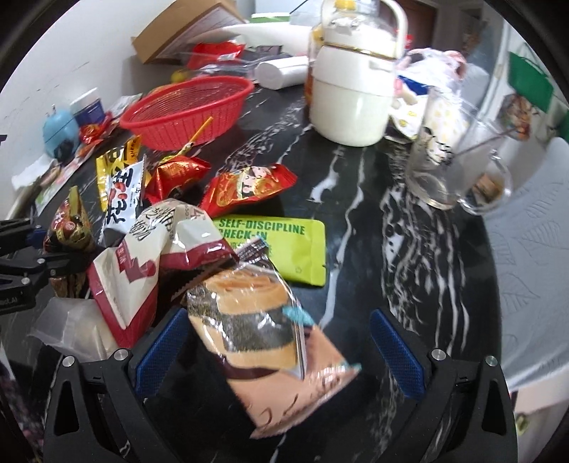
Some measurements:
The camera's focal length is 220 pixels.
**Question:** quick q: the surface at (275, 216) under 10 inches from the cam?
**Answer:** yes

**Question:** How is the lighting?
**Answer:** Bright, with reflections on the tabletop

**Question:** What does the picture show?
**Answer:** A gripper with blue-padded fingers is over a cluttered black marbled table holding snack packets, a red basket, a white flask-like container and a clear pitcher.

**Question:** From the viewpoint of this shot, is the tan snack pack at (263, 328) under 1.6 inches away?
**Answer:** no

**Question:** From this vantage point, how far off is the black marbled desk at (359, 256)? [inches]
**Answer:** 6.0 inches

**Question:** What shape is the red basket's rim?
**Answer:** Round

